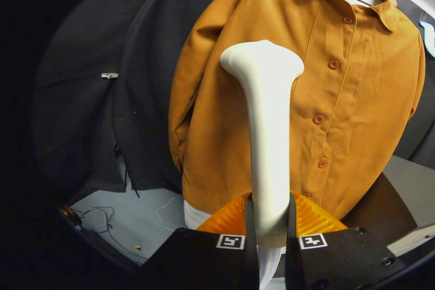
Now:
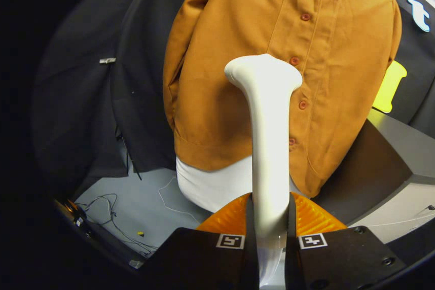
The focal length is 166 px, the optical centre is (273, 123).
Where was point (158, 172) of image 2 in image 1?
[158, 191]
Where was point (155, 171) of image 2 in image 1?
[154, 190]
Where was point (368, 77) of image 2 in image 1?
[389, 132]
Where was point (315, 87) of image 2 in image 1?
[336, 146]
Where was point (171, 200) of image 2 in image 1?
[168, 220]
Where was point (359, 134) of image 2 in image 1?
[371, 186]
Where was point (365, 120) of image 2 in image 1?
[380, 174]
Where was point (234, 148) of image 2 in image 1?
hidden
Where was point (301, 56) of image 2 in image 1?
[326, 113]
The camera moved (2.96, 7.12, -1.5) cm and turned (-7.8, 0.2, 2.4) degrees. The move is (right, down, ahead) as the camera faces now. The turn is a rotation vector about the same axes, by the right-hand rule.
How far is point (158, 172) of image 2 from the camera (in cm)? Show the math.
Same point in image 1: (158, 191)
Lens distortion: too large to triangulate
Depth by eye ≈ 113.5 cm
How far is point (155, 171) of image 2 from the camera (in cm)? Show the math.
Same point in image 1: (154, 190)
Lens distortion: too large to triangulate
Depth by eye ≈ 112.7 cm
